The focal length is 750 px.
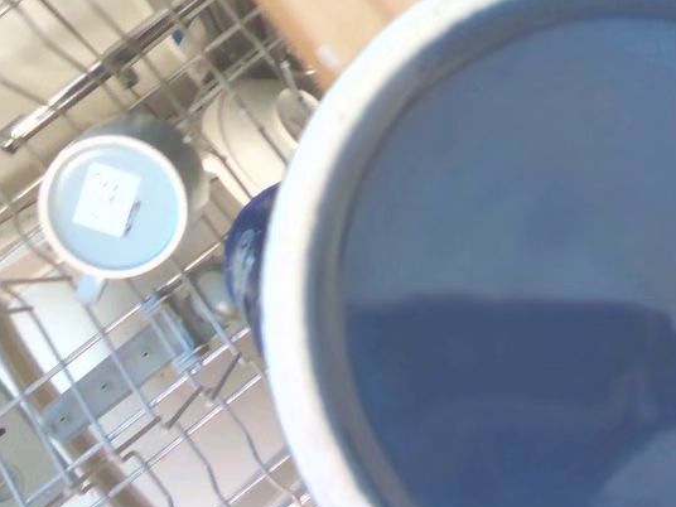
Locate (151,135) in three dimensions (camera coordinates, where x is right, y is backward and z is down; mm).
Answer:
(-100, -406, -63)

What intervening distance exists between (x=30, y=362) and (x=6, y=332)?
0.04 m

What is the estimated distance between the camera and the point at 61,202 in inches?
15.77

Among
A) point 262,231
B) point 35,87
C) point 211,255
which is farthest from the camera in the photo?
point 35,87

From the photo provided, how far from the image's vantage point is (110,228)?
40.7cm

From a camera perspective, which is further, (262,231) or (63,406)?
(63,406)

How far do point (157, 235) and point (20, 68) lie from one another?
28.9cm

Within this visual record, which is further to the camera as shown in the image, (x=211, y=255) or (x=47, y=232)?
(x=211, y=255)

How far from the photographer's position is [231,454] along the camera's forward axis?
2.491 feet

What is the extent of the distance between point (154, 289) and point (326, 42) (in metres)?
0.32

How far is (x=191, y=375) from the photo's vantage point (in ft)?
1.54

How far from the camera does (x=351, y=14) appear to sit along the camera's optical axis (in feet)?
0.69

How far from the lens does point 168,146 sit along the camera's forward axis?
0.41 meters

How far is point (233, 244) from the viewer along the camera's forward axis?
1.375ft

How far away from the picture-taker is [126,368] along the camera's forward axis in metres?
0.52

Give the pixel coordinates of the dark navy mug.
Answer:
(525, 279)

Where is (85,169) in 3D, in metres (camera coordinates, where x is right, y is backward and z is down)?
(-0.133, -0.398, -0.044)

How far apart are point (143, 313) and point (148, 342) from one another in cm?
3.8
